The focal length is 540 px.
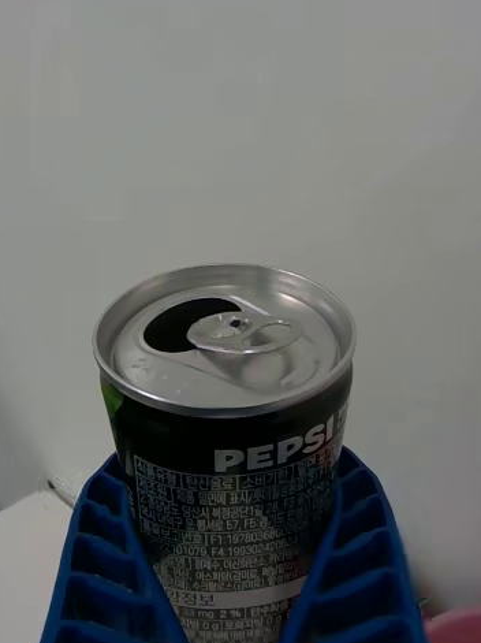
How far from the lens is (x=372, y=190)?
0.246 m

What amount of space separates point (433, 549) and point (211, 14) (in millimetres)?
315

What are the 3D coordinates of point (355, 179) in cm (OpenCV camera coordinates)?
(5.4, -6.6, 24.9)

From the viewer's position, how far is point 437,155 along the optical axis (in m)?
0.217

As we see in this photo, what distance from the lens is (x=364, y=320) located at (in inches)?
10.98

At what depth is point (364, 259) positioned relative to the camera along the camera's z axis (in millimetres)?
264

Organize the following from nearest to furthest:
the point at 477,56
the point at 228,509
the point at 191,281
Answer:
1. the point at 228,509
2. the point at 191,281
3. the point at 477,56

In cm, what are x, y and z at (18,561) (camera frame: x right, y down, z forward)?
(-29.1, 31.4, 70.7)

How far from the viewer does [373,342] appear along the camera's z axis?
280mm

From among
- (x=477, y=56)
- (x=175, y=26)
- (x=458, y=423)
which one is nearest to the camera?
(x=477, y=56)

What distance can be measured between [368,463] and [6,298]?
543 mm

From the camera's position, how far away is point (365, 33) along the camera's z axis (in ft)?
0.715

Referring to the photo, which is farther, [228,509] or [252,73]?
[252,73]

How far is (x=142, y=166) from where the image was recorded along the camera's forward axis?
1.194ft

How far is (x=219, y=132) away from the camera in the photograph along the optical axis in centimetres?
29.9

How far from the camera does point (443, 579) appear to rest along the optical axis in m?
0.312

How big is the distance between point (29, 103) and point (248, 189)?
0.856 feet

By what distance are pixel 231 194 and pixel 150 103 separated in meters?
0.084

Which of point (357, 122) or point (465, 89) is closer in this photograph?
point (465, 89)

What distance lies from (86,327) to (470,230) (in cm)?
40.4

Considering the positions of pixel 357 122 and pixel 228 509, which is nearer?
pixel 228 509

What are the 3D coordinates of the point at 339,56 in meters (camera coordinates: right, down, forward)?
(0.043, -0.116, 0.230)

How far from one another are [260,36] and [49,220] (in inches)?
12.48
